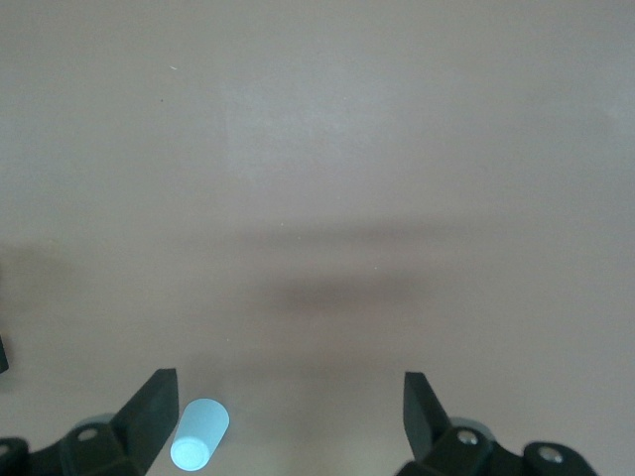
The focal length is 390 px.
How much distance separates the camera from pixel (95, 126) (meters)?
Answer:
The camera is separated from pixel (95, 126) by 0.540 m.
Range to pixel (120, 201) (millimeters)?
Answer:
Along the camera's viewing axis, pixel (120, 201) is 561 mm out.
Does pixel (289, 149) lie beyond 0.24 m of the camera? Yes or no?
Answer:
Yes
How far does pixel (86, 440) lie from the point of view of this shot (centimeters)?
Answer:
The camera sees pixel (86, 440) at a depth of 10.6 cm.
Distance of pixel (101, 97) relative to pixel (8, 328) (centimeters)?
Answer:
The estimated distance from pixel (101, 97) to pixel (8, 328) is 39.2 cm.
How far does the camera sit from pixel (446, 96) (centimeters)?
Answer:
Pixel (446, 96) appears at a camera distance of 53.5 cm.
